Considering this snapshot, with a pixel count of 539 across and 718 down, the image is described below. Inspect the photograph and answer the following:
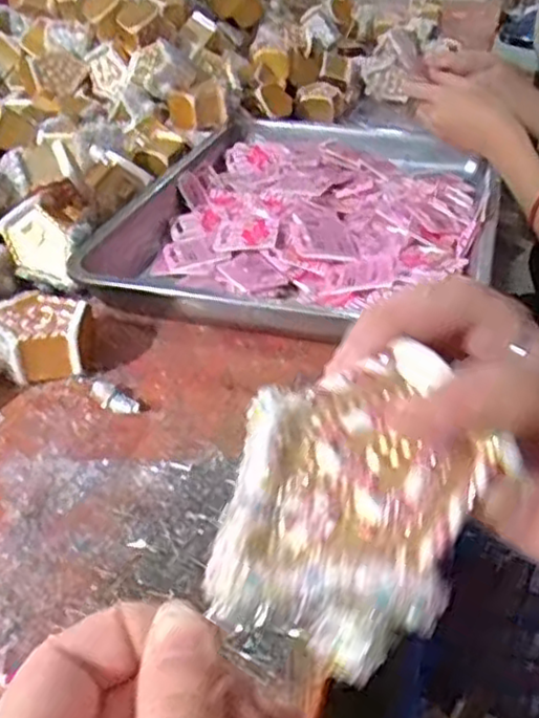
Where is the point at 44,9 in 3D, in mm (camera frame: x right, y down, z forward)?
(-337, -522, 1086)

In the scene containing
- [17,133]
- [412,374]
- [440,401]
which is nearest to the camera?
[440,401]

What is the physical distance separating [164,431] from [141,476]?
0.157 feet

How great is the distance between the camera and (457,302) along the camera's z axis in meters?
0.218

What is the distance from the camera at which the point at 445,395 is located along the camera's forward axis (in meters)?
0.184

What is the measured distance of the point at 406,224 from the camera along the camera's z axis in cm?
70.9

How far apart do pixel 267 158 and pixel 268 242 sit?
21.5 cm

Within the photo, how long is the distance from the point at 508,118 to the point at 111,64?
0.522 m

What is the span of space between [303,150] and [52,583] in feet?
2.004

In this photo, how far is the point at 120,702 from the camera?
19.3cm

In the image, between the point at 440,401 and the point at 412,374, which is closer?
the point at 440,401

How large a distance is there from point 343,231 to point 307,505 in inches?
21.54

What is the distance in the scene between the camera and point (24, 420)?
530 mm

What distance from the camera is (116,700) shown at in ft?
0.632

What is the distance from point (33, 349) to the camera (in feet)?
1.774

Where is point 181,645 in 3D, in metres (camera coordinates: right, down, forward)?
(-0.022, 0.071, 0.189)

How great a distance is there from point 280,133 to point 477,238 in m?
0.346

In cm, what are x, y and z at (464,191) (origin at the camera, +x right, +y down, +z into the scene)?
(21.7, -18.7, 80.9)

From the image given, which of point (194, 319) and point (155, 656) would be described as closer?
point (155, 656)

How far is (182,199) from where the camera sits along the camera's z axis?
2.545 feet

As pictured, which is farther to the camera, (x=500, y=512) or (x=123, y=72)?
(x=123, y=72)

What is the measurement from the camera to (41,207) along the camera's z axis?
631 mm

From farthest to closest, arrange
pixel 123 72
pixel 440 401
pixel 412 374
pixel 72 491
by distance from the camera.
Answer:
pixel 123 72
pixel 72 491
pixel 412 374
pixel 440 401
